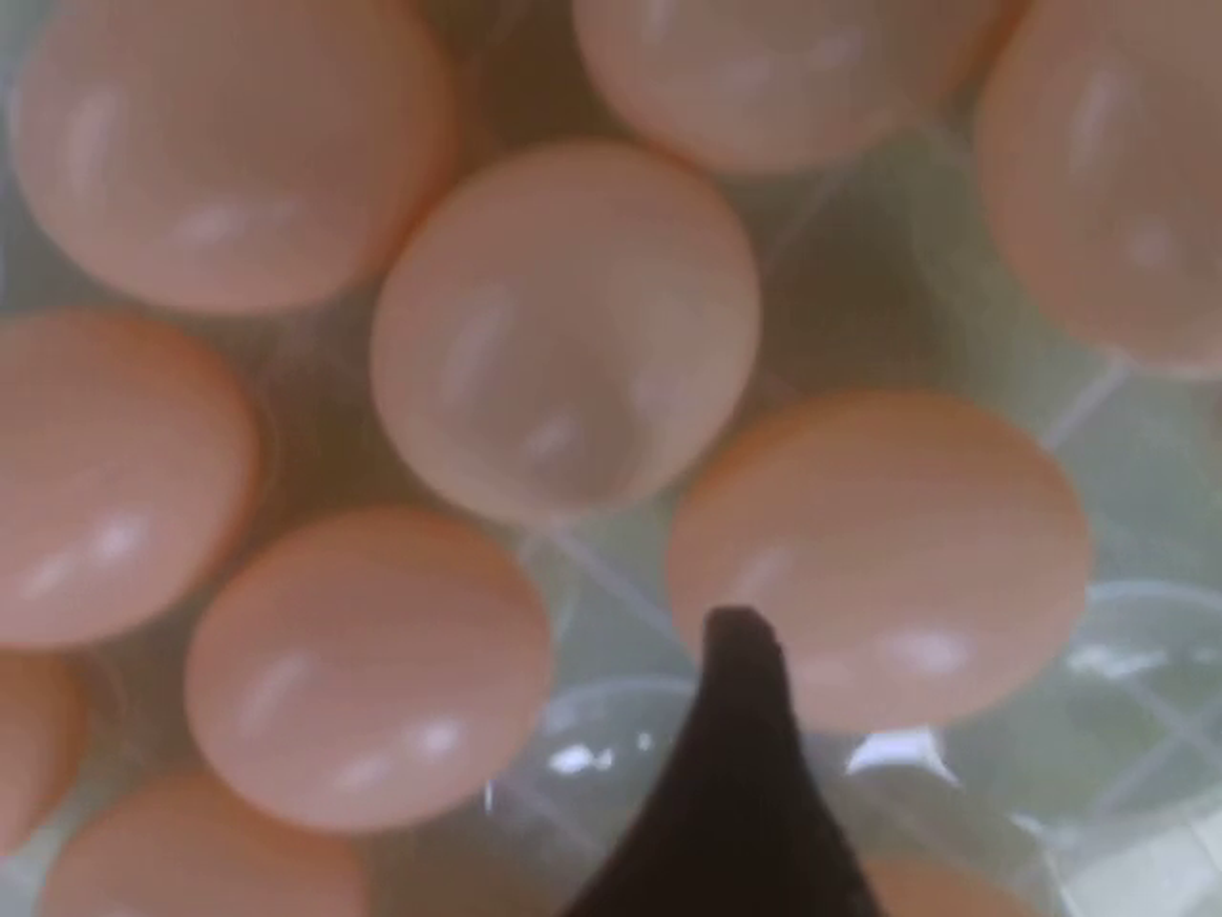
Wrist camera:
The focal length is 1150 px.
Measure the width of the egg at x=877, y=556 from the image. Roughly is fine. Use a full sentence.
The true width of the egg at x=877, y=556 is 5 centimeters.

How far is the egg at x=877, y=556 from where the picture was taken? Roughly is fine. Use a full sentence.
Seen from the camera, the egg at x=877, y=556 lies at a depth of 14 centimeters.

